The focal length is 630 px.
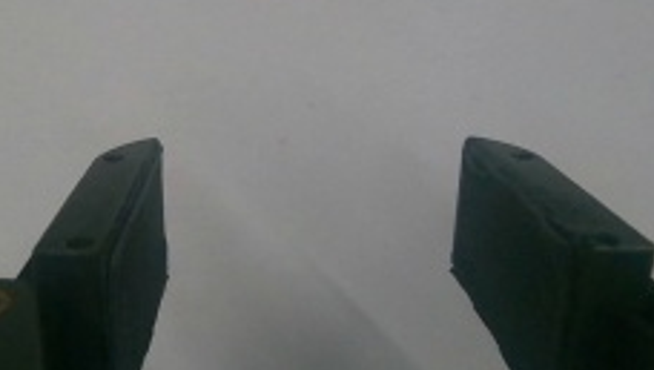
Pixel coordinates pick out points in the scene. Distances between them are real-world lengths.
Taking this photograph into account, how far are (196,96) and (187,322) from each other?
0.197 ft

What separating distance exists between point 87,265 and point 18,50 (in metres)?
0.124

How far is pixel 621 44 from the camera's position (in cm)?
17.5

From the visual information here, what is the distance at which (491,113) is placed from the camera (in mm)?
161

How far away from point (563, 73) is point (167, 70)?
10.4 cm

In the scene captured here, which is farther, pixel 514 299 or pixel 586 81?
pixel 586 81

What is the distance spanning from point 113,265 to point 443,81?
116 mm

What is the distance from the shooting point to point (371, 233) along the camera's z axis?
142mm

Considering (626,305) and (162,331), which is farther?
(162,331)

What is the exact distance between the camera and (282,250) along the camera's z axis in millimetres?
139

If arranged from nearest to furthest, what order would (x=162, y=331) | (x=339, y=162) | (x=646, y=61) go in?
(x=162, y=331), (x=339, y=162), (x=646, y=61)

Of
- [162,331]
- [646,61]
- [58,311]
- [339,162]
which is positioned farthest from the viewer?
[646,61]

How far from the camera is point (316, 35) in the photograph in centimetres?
17.2

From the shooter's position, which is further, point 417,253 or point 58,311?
point 417,253

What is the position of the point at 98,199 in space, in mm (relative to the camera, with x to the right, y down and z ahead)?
(-30, 2, 78)

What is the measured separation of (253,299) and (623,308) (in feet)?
0.251

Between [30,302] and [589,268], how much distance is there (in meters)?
0.061

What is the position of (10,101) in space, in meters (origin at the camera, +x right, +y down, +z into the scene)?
(-0.084, -0.022, 0.155)

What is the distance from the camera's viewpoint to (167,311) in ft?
0.429

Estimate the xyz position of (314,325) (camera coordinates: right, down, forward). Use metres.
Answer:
(-0.003, 0.029, 0.131)

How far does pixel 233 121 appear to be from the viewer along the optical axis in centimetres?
15.6

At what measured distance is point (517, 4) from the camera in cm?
18.1

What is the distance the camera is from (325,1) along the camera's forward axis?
17.9cm
